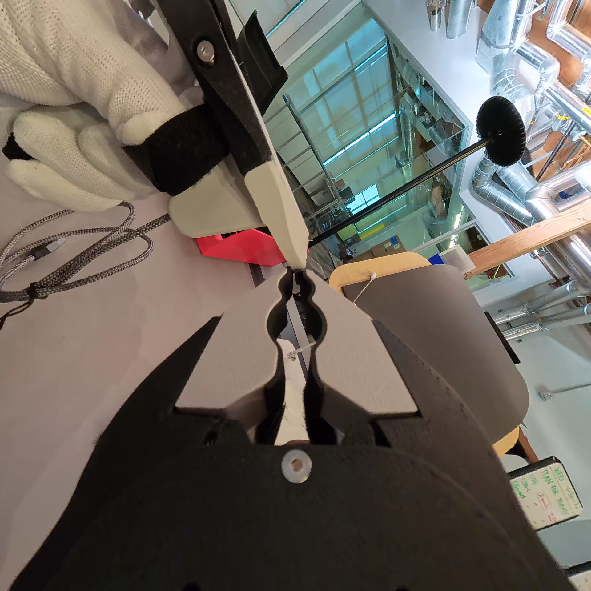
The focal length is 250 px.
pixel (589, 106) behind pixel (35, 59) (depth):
6 ft
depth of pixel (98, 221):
1 ft
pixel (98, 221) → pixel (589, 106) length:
11 ft
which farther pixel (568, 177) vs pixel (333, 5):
Pixel (333, 5)
